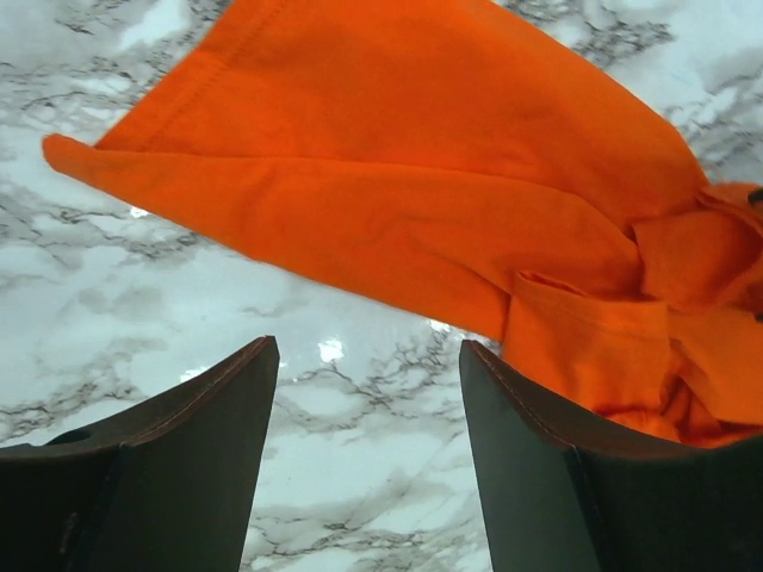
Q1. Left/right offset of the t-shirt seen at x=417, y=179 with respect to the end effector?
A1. right by 2.6 centimetres

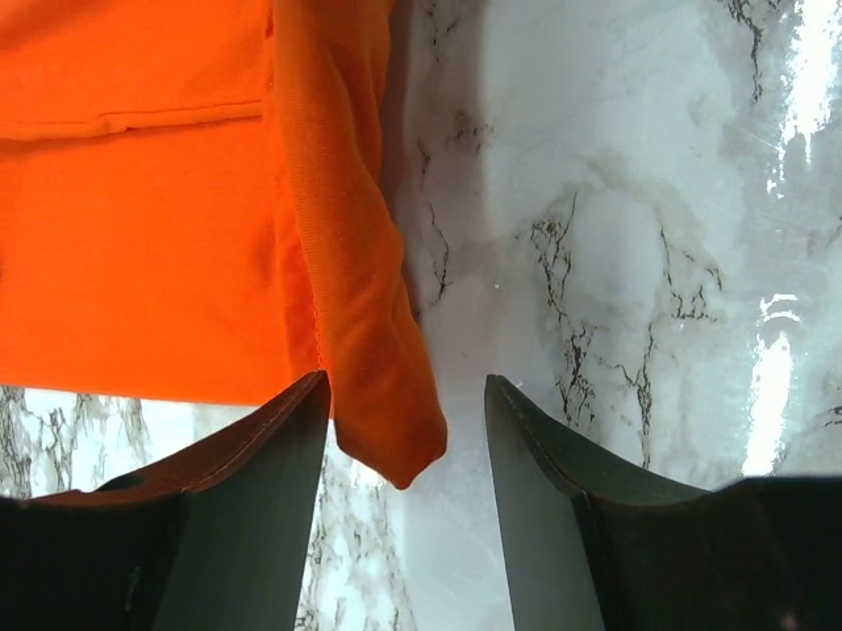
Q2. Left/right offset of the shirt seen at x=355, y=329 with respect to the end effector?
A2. left by 1.1 centimetres

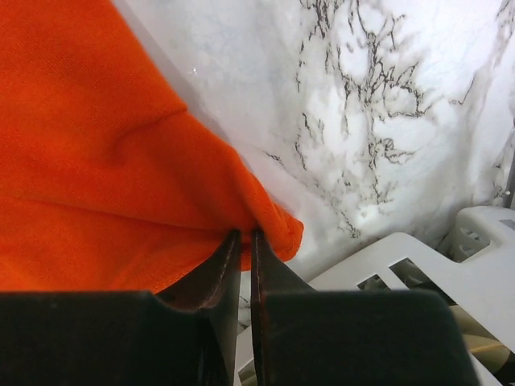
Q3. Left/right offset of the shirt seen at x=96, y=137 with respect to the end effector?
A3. left by 4.8 centimetres

